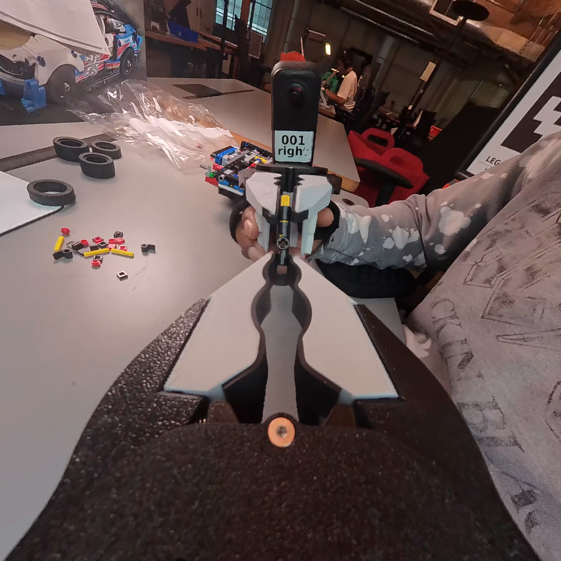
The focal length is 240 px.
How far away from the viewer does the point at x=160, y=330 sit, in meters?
about 0.225 meters
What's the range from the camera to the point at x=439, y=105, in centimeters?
about 482.6 centimeters
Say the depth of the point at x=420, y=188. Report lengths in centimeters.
about 98.3 centimeters
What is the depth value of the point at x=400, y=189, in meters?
about 0.982 meters
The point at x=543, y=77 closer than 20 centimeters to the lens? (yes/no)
no
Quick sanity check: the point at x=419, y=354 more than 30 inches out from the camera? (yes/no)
no
